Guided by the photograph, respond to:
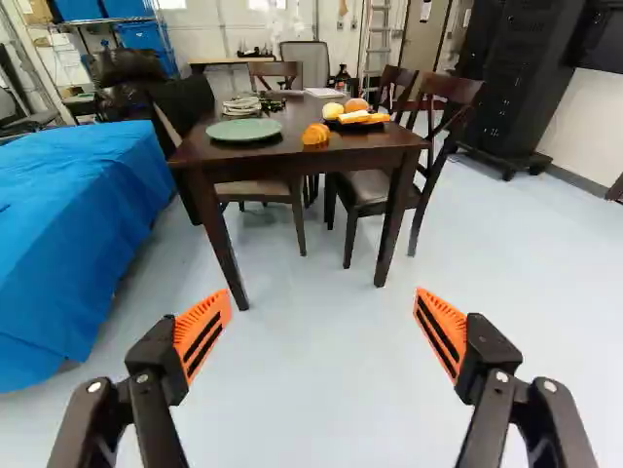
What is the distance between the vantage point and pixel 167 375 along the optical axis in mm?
111

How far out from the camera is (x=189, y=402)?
2.571ft

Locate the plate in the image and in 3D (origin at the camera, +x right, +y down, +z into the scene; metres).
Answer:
[243,130], at (-0.268, -0.394, 0.800)

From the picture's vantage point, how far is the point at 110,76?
2.421 m

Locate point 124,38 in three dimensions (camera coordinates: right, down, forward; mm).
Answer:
(-2380, -2481, 2678)

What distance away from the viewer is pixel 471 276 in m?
1.243

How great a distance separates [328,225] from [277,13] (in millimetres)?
3791

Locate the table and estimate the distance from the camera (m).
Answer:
(283, 149), 0.691 m

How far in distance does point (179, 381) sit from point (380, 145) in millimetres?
761

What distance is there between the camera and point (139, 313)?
3.404ft

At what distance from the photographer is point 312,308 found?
108.4 centimetres

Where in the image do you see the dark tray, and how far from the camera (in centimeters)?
(356, 126), 87.5 centimeters

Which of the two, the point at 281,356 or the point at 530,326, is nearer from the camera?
the point at 281,356

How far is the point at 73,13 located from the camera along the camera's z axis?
2.325 meters

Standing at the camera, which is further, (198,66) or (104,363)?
(198,66)

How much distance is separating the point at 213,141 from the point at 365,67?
4792 millimetres

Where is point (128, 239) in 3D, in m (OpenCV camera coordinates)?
(-0.980, -0.025, 1.173)

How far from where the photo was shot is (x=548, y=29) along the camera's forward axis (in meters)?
1.582

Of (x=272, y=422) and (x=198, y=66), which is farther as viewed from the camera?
(x=198, y=66)

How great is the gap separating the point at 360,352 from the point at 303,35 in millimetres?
4617
